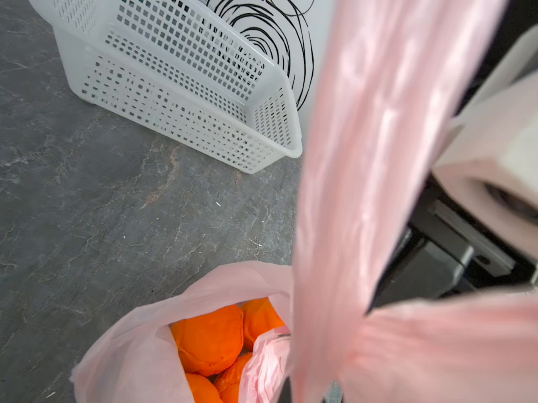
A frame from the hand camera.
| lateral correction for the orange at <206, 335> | Left. |
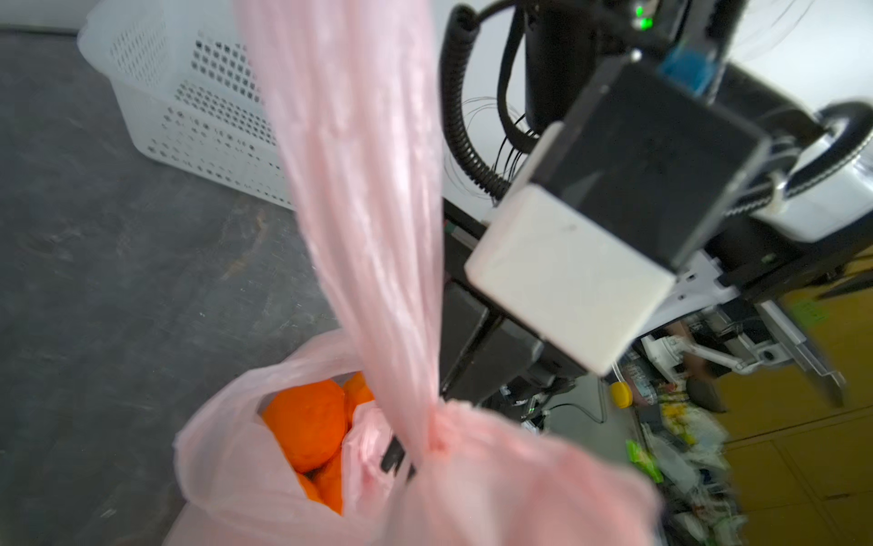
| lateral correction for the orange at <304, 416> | Left. |
